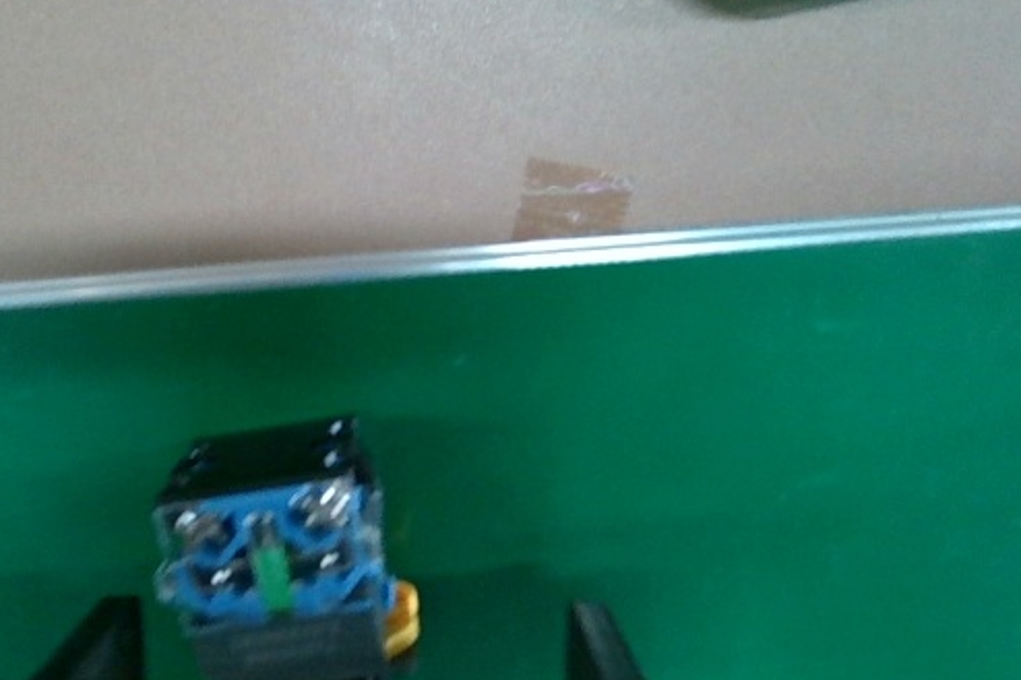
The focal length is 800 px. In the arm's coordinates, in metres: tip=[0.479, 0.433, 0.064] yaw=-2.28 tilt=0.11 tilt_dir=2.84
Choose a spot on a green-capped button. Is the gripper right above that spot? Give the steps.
Green-capped button: pixel (275, 590)
Going straight down, the gripper lands at: (361, 629)
Error right in the picture ≈ -0.012 m
Error up in the picture ≈ 0.026 m
Picture right, in the arm's axes = (cos(yaw), sin(yaw)) = (cos(-2.28), sin(-2.28)) = (-0.651, -0.759)
Picture up, in the arm's axes = (-sin(yaw), cos(yaw)) = (0.759, -0.651)
Move = error right × picture right + error up × picture up = -0.012 × (-0.651, -0.759) + 0.026 × (0.759, -0.651) = (0.028, -0.008) m
Target = tip + move = (0.479, 0.433) + (0.028, -0.008) = (0.507, 0.425) m
Distance to move = √(0.028² + (-0.008)²) = 0.029 m
Lined up (within 0.02 m)? 0.029 ≥ 0.02, so no
